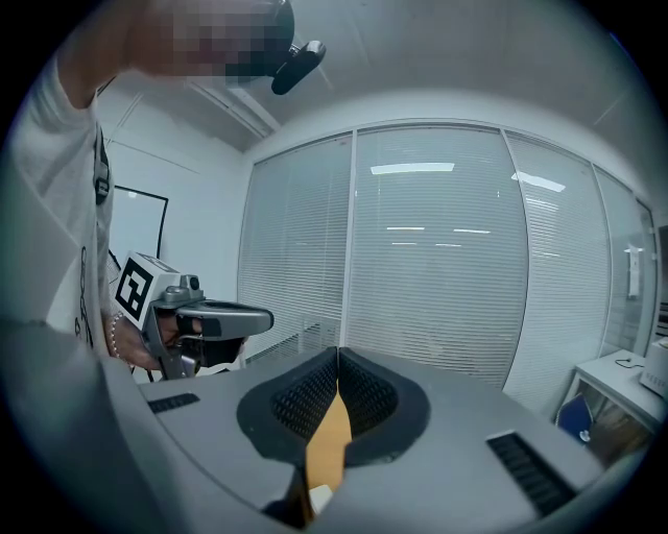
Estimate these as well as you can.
1. What's the camera depth reading for the point at x=287, y=198, in cm? Tell me briefly.
That's 126.0cm.
2. Distance of the point at x=240, y=300 from the lens, in cm? Tell me briefly.
144.9cm from the camera.
3. What's the camera depth reading for the point at x=326, y=213, in cm? Tell me briefly.
Roughly 110.6cm from the viewpoint.
4. I want the one farther from the camera, the point at x=412, y=225 or the point at x=225, y=221. Tell me briefly.
The farther one is the point at x=225, y=221.
5. Is the point at x=347, y=220 or is the point at x=435, y=225 the farther one from the camera? Tell me briefly.
The point at x=347, y=220 is deeper.
